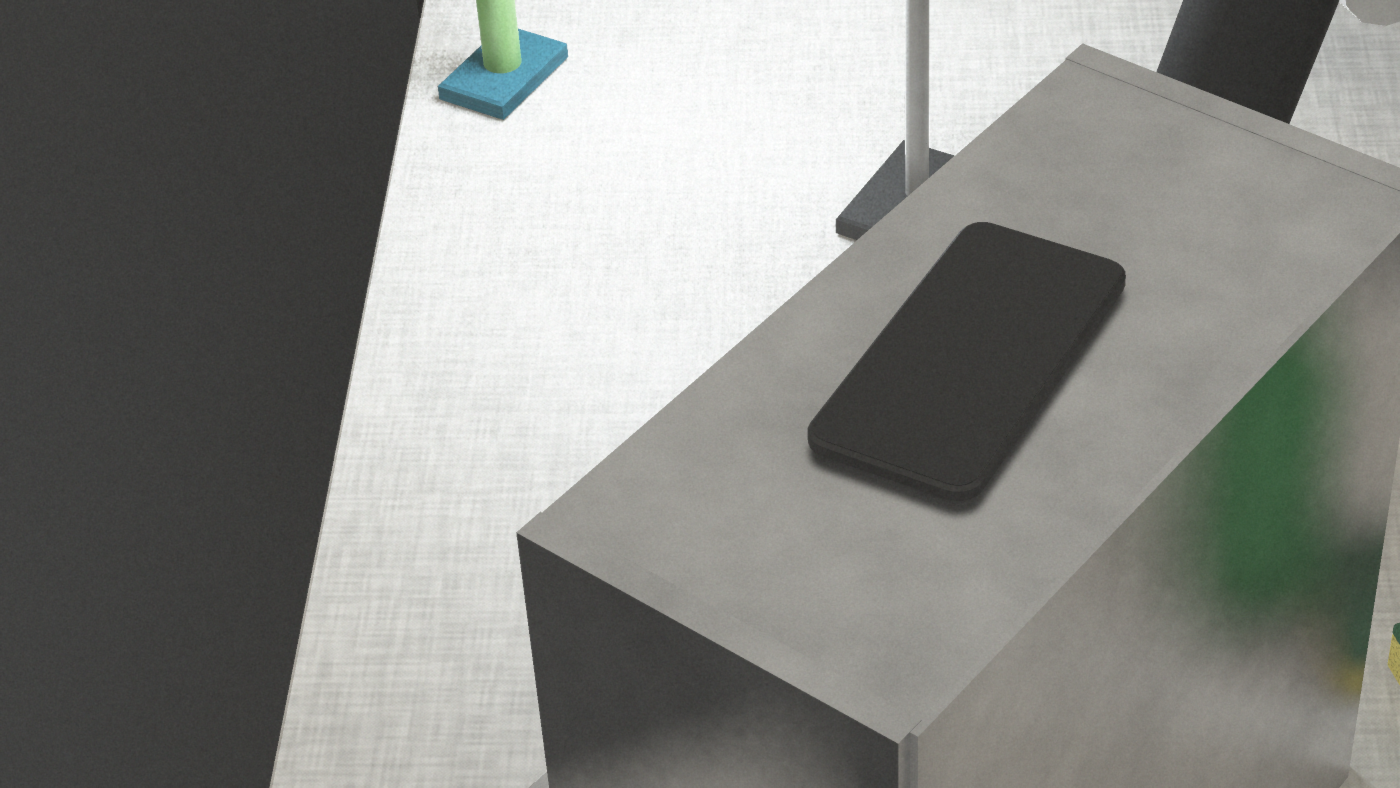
(1) what's the real distance the phone at [967, 361] to the point at [889, 545]
Measure in meters.
Solution: 0.1 metres
(2) I'd like the distance from the camera to the phone at [967, 361]. Measure in meters.
Solution: 1.2 metres
(3) In this picture, how far from the camera is the point at [694, 491] in meters?
Solution: 1.1 metres
(4) What's the z-distance of the point at [1294, 698] from the camera in meters?
Solution: 1.4 metres
(5) Depth to the point at [1094, 88], please. Measure in meters.
Solution: 1.3 metres
(6) In terms of depth, which comes first from the camera: the point at [1274, 787] or the point at [889, 545]?
Solution: The point at [889, 545]
(7) Where along the depth axis is the point at [960, 403], counting from the camera in meters?
Solution: 1.1 metres
